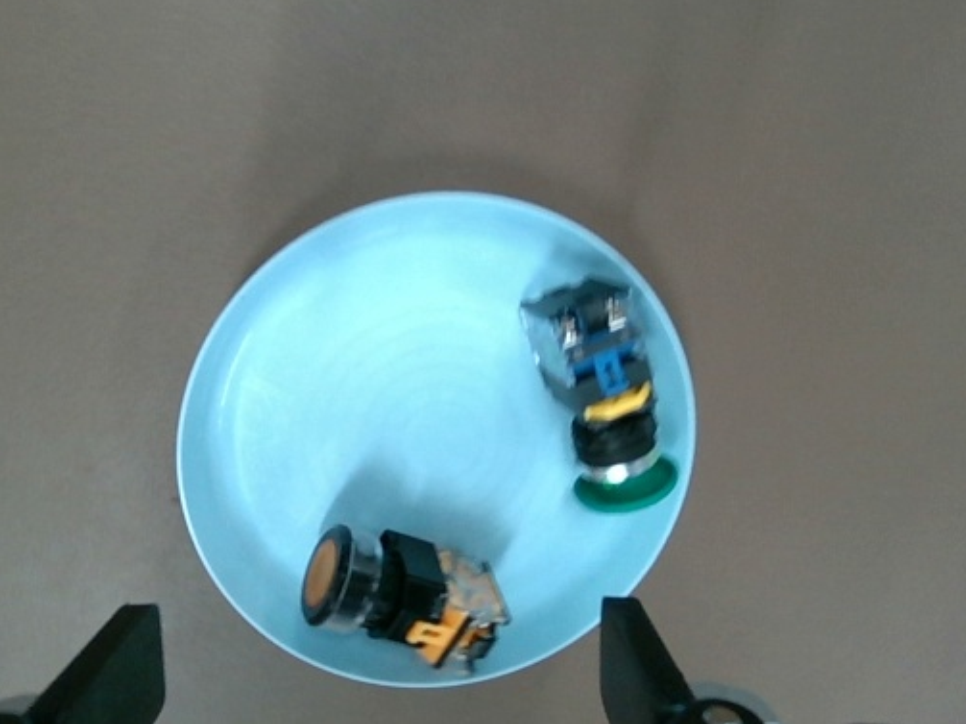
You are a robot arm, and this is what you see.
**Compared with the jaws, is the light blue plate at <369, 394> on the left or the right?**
left

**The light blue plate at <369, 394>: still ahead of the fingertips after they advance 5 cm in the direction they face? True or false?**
true

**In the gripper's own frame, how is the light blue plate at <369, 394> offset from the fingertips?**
1.3 cm left, 3.2 cm up and 11.0 cm forward

